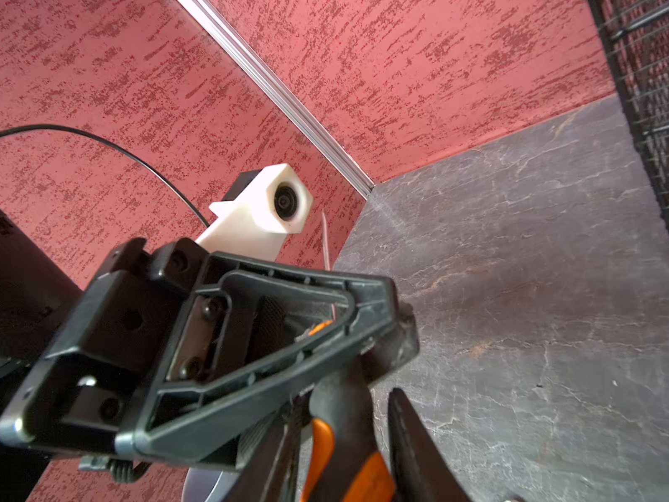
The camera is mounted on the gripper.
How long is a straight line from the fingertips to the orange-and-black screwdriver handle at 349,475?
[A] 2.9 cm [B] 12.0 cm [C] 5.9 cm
A
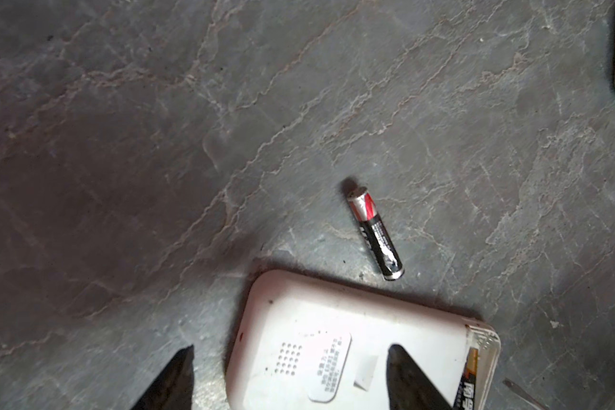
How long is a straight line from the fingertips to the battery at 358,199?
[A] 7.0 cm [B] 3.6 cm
A
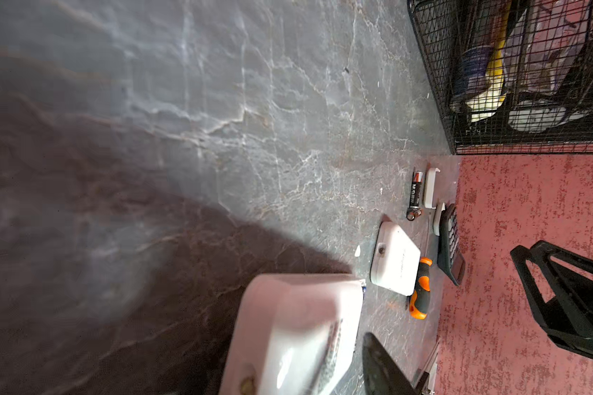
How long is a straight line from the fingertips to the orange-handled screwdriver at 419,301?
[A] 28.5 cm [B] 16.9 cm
A
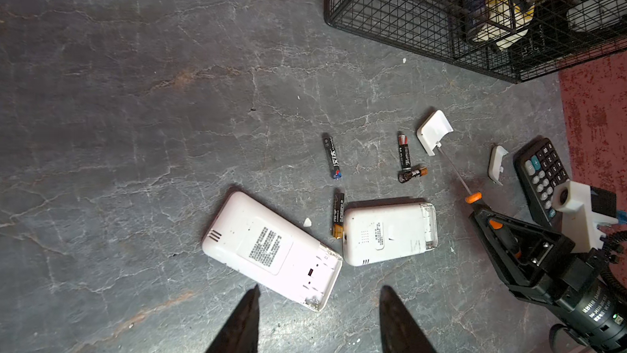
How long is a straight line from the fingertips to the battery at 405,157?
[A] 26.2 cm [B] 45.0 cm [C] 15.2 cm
A
